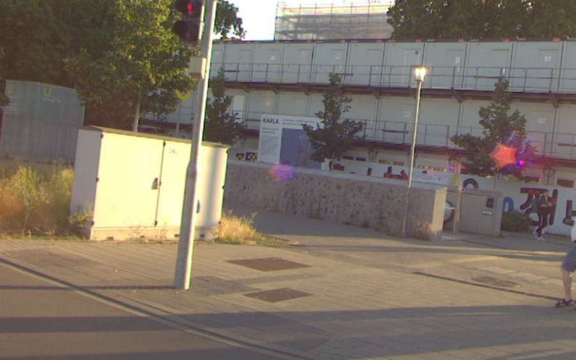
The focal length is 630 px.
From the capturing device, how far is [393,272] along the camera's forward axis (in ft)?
36.5

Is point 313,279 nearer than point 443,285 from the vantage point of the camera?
Yes

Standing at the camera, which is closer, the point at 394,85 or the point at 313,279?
the point at 313,279

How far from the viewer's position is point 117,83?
49.2 ft

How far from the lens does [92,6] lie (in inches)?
2832

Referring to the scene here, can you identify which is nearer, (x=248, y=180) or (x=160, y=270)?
(x=160, y=270)

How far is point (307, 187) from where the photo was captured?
67.1ft

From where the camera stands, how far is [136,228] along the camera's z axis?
426 inches

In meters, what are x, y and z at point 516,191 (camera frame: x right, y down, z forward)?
(10.32, 0.52, 27.32)

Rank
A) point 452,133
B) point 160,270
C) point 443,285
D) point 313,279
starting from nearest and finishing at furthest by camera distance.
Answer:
point 160,270
point 313,279
point 443,285
point 452,133

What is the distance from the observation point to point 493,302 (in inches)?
354

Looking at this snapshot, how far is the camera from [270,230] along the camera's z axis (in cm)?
1635

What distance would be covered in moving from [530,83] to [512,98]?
1.09 m

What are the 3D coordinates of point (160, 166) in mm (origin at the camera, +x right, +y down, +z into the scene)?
(-2125, -216, 11122)

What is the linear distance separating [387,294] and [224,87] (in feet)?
98.0

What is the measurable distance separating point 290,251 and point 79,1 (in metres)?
77.6

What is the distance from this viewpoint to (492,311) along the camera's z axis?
27.3ft

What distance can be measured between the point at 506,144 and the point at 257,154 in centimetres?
1624

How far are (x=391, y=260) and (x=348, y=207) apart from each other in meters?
6.59

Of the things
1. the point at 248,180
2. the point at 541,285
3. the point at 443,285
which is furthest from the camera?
the point at 248,180

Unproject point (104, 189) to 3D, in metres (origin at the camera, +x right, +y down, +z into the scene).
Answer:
(-2.83, 0.15, 10.35)

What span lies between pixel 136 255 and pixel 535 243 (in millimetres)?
15324

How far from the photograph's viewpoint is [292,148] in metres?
35.8
